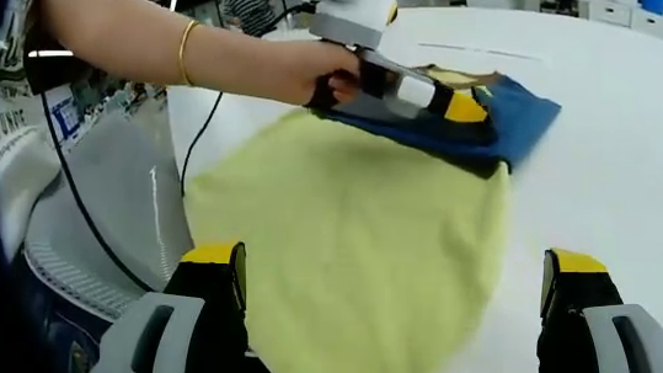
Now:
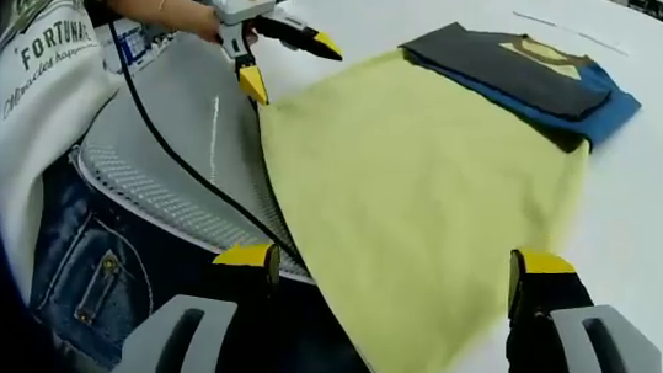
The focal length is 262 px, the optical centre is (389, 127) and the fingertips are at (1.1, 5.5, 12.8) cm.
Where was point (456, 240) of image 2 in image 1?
[382, 295]
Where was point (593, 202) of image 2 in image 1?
[523, 223]
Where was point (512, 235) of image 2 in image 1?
[438, 279]
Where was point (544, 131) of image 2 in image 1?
[458, 162]
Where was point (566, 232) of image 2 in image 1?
[495, 262]
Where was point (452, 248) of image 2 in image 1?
[378, 304]
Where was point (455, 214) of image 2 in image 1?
[376, 269]
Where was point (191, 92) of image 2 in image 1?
[123, 172]
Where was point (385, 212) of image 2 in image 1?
[309, 279]
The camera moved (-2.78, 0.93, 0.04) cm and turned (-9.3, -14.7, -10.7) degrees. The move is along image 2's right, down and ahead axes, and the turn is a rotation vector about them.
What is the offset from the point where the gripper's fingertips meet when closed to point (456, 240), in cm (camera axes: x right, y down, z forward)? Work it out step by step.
In image 1: (382, 295)
Lens distortion: too large to triangulate
Depth by eye ≈ 15.5 cm
Right of the camera ≈ 4.4 cm
Down from the camera ≈ 7.4 cm
From the fingertips = (right, down, depth) - fingertips = (4.4, 7.4, 15.5) - (1.1, 5.5, 12.8) = (3.3, 1.9, 2.7) cm
Between the fingers? no
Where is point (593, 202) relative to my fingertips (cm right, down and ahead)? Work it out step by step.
In image 1: (523, 223)
Lens distortion: too large to triangulate
Depth by eye ≈ 15.2 cm
Right of the camera ≈ 15.9 cm
Down from the camera ≈ 5.9 cm
From the fingertips = (right, down, depth) - fingertips = (15.9, 5.9, 15.2) - (1.1, 5.5, 12.8) = (14.8, 0.4, 2.4) cm
Between the fingers? no
